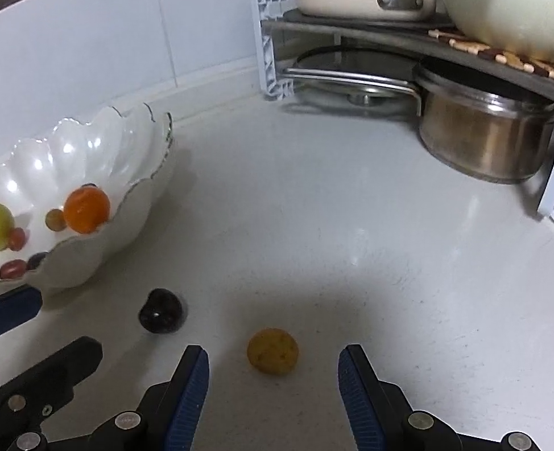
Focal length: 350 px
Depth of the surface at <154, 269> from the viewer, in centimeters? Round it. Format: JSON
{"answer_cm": 25}
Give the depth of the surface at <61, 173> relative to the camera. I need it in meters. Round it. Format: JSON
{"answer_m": 0.36}
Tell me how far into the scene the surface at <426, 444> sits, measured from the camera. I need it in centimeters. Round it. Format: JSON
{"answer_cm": 6}
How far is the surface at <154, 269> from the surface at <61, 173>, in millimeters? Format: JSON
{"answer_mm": 219}
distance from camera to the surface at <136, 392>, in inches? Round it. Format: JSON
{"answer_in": 7}
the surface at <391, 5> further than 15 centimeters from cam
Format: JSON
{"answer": true}
